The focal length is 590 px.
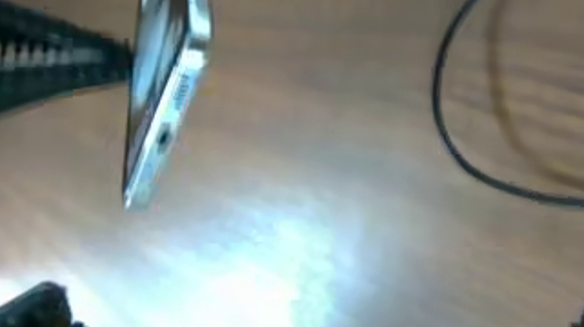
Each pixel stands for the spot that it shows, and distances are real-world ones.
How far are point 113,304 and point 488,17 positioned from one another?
1.448 feet

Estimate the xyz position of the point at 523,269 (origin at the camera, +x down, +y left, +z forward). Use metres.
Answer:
(0.052, -0.114, 0.290)

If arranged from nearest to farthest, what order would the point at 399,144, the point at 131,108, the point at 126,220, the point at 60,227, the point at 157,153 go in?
the point at 157,153 < the point at 131,108 < the point at 399,144 < the point at 126,220 < the point at 60,227

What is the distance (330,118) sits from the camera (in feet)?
1.231

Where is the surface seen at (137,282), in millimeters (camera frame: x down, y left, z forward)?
(104, 136, 548)

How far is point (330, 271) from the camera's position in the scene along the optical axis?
1.252 ft

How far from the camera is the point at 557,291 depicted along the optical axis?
0.278m

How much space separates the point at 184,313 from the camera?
1.630ft

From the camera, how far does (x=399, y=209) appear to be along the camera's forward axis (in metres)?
0.341

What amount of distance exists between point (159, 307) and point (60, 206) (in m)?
0.203

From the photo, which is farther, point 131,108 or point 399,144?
point 399,144

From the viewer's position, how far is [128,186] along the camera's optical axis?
0.607 feet

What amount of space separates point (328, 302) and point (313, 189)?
0.234 feet

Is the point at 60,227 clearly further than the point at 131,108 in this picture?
Yes

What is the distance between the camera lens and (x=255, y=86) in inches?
16.71

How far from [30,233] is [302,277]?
1.450 ft

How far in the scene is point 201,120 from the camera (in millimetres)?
472

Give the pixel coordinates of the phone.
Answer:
(168,49)
